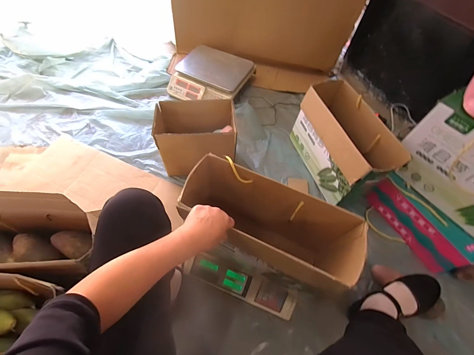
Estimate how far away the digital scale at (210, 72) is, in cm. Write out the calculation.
Opposite edges: (171, 75), (253, 75)
Physical span ≈ 39.5 cm
Apparent span = 253 − 171 = 82 px
Focal length ≈ 250 px
Depth = focal length × physical span ÷ apparent span = 250 × 39.5 ÷ 82 = 120.4 cm
